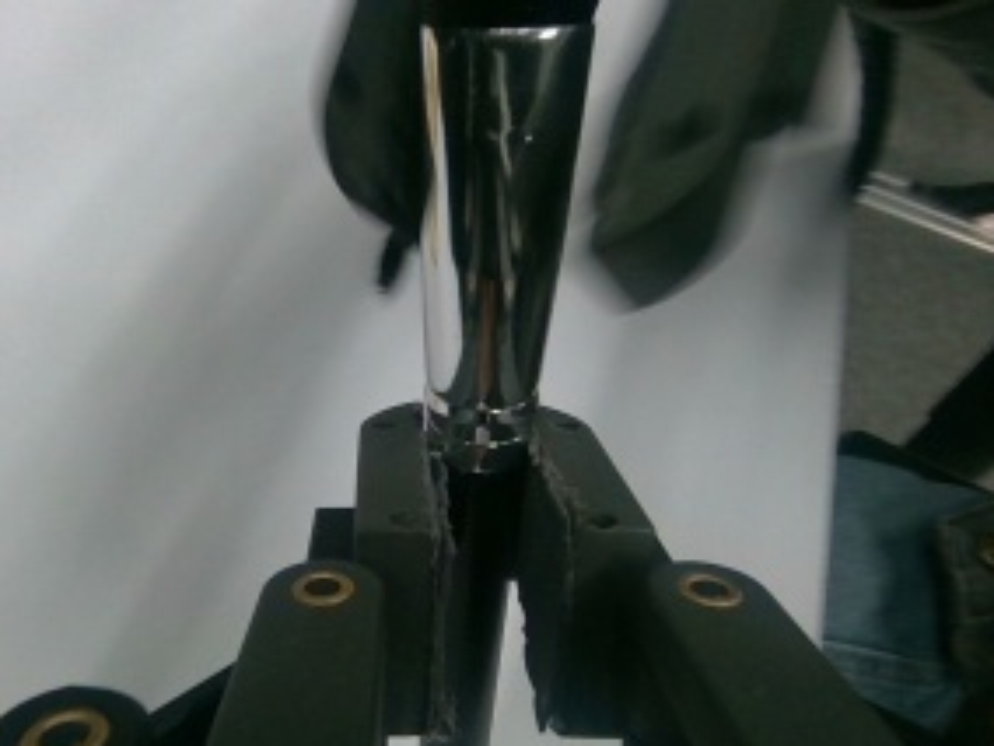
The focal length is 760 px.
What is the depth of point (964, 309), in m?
1.206
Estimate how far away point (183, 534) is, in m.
0.189
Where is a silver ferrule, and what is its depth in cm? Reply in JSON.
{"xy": [502, 75], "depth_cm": 6.7}
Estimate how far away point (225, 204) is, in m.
0.239
